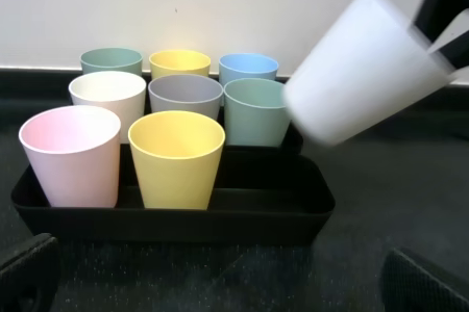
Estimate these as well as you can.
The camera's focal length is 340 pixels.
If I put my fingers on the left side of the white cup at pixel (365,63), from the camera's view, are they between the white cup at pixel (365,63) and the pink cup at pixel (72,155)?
Yes
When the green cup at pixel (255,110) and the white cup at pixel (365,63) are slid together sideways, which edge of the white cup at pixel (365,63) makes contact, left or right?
Left
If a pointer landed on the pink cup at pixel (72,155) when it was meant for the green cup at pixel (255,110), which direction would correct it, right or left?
Right
